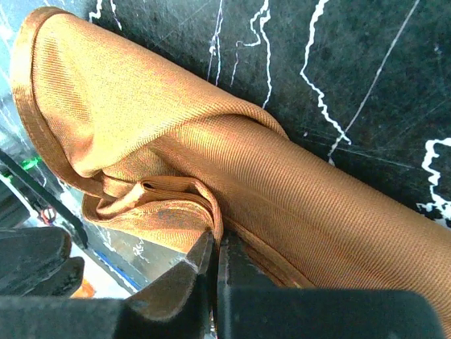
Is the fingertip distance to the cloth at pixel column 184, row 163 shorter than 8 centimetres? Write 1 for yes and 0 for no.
1
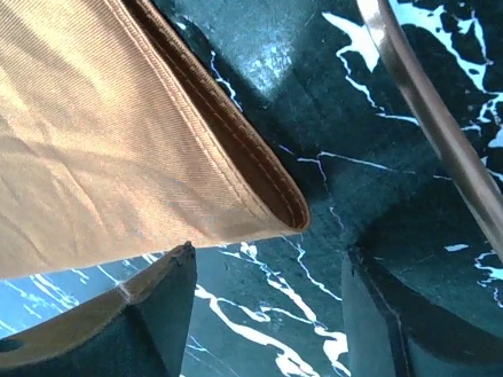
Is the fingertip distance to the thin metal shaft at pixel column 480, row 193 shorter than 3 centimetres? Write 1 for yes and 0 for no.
0
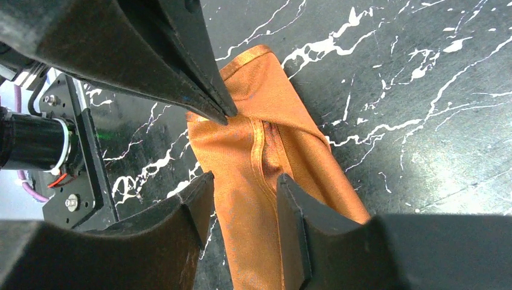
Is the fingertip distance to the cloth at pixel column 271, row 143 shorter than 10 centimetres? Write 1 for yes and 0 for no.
1
